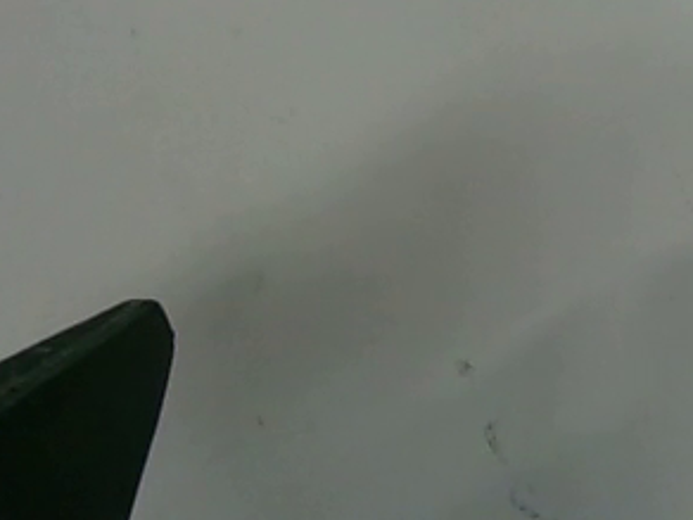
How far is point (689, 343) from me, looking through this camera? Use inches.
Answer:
It's about 8.6 inches away.
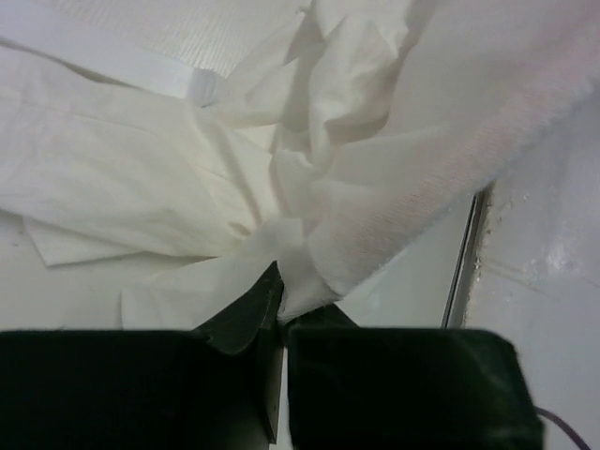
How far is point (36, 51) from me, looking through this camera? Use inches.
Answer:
It's about 8.7 inches away.
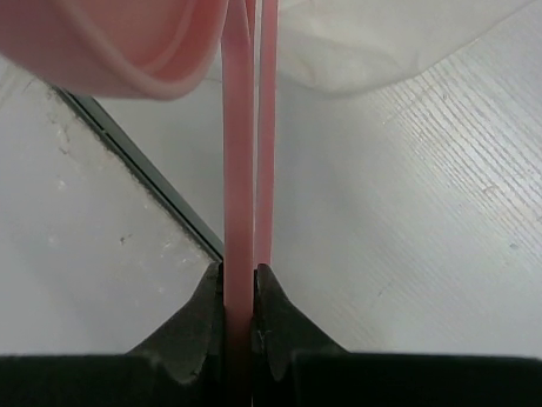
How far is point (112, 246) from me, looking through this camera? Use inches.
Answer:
It's about 14.1 inches away.
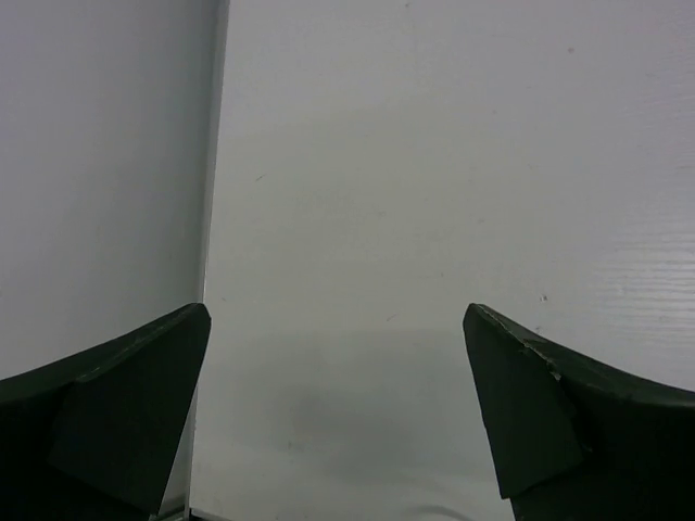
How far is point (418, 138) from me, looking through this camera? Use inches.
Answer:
It's about 10.8 inches away.
